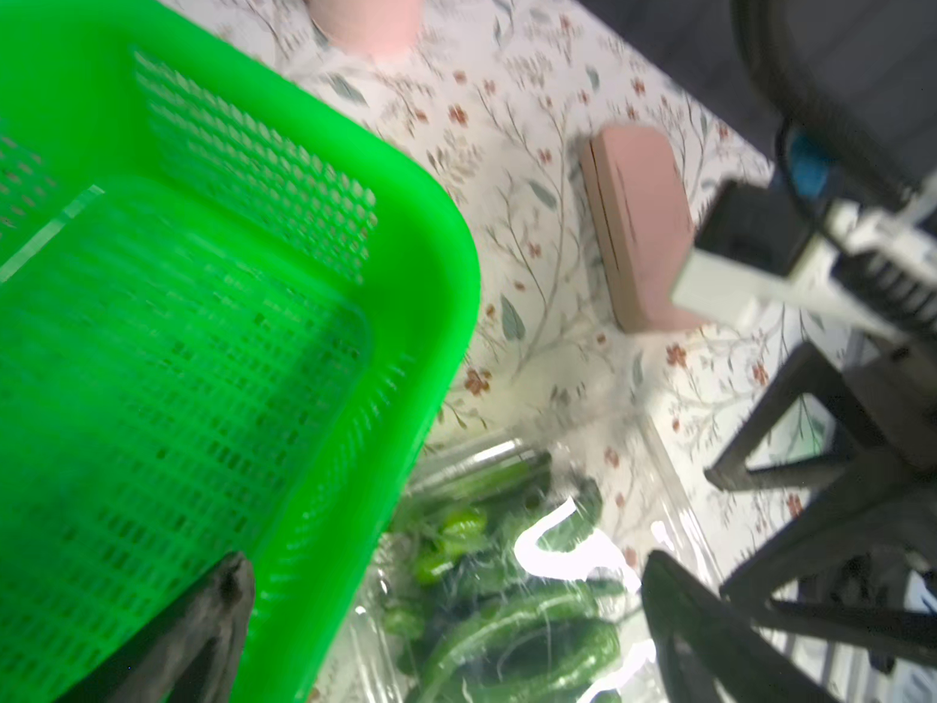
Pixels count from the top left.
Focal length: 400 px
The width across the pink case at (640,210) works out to 71 mm.
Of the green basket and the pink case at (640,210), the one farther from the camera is the pink case.
